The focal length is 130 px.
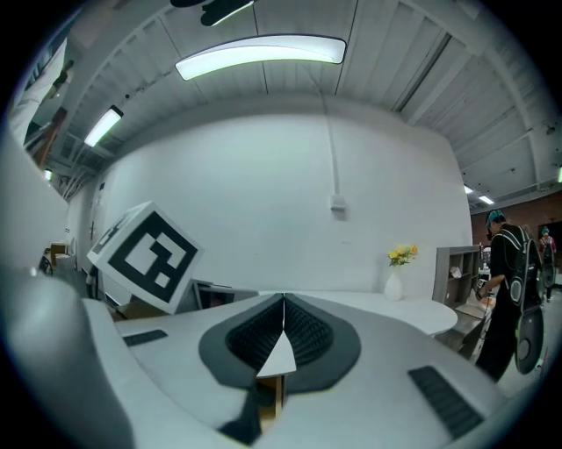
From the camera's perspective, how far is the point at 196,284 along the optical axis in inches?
3.85

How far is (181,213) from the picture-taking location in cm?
89.8

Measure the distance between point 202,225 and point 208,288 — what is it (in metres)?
0.93

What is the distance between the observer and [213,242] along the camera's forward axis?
858mm

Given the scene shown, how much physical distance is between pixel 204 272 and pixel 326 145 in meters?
1.32

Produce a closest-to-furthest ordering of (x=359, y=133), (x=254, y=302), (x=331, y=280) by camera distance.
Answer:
(x=254, y=302) → (x=331, y=280) → (x=359, y=133)

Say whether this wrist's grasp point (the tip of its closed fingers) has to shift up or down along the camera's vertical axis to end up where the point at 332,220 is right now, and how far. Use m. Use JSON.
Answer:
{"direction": "up", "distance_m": 0.109}

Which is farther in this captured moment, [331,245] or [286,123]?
[286,123]

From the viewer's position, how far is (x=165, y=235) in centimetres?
8.0

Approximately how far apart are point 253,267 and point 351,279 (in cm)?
64.9

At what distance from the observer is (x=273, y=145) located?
0.92 metres

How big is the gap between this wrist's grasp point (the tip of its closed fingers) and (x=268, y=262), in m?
0.74

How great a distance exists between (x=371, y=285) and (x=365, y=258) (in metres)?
0.20

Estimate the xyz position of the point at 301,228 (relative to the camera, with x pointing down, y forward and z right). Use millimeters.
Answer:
(-4, 840, 116)

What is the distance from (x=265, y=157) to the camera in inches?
35.98

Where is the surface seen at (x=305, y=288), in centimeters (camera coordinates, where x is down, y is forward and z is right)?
(37.5, 79.4, 13.7)

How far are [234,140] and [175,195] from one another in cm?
68.7

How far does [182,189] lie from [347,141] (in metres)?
1.42

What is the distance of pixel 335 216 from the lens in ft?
2.75

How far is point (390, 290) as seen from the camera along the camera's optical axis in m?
0.56

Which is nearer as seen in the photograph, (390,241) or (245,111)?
(390,241)

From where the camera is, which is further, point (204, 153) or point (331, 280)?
point (204, 153)

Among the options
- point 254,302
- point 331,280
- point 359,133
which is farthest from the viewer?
point 359,133

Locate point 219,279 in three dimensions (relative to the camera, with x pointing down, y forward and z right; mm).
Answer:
(346, 826, -442)

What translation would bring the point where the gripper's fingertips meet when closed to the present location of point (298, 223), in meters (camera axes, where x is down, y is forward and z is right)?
(-0.091, 0.739, 0.101)

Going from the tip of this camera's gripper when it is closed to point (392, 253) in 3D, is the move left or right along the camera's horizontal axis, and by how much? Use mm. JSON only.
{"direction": "right", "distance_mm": 584}

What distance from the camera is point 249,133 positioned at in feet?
3.12
